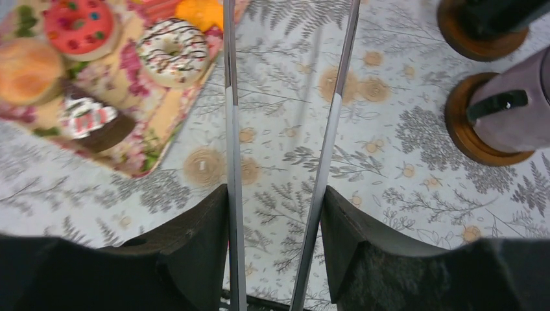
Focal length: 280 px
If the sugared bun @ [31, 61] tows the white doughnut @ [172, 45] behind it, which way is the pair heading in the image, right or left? left
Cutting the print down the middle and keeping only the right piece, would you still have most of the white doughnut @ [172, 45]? no
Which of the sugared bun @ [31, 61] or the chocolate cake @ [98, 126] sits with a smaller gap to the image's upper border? the sugared bun
